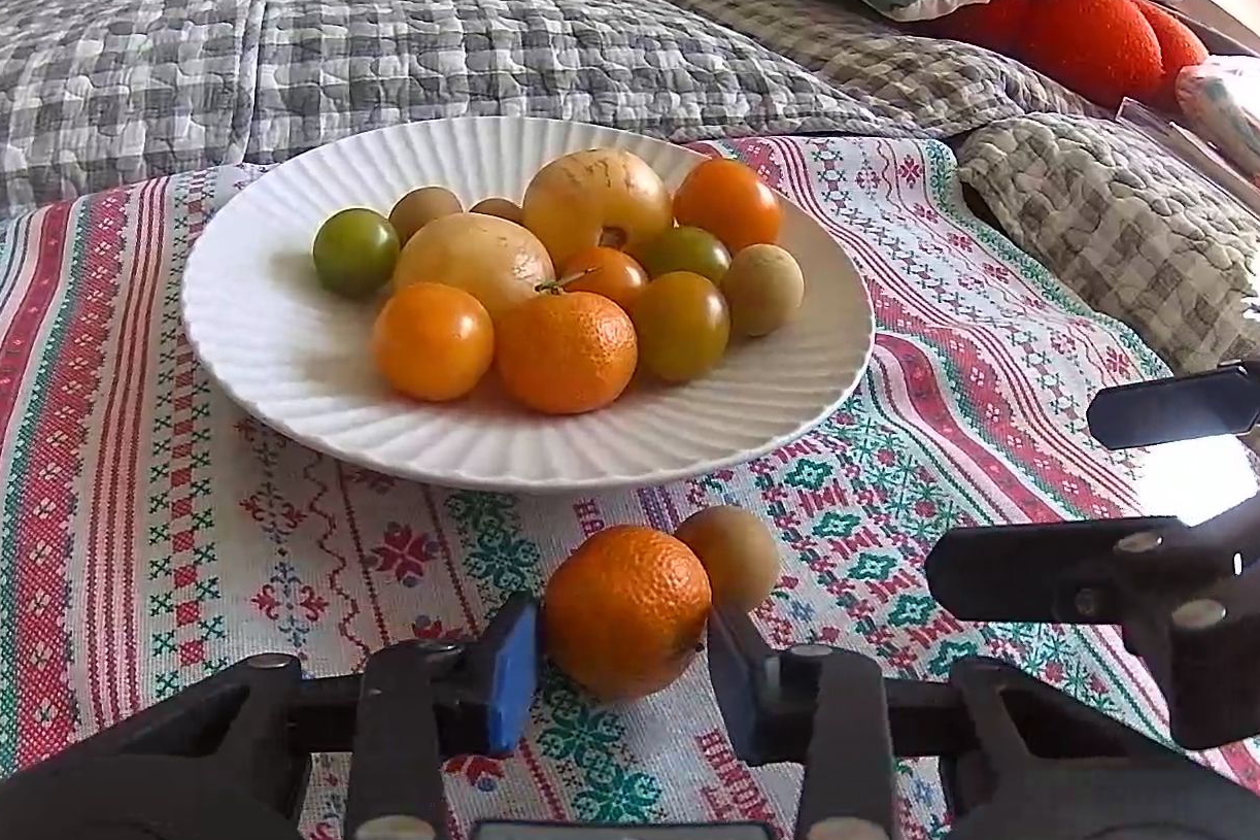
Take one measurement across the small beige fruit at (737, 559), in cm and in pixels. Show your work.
Physical size: about 2.6 cm
Opposite edges: (706, 507), (763, 602)
Size in pixels = sqrt((763 - 706)^2 + (602 - 507)^2) = 111 px
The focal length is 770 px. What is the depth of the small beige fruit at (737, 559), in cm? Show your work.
Depth = focal length * physical size / size in pixels = 770 * 2.6 / 111 = 18.0 cm
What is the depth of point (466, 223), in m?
0.219
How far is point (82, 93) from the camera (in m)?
0.276
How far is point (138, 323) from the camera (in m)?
0.226
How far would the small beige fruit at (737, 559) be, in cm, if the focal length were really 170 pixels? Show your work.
Depth = focal length * physical size / size in pixels = 170 * 2.6 / 111 = 4.0 cm
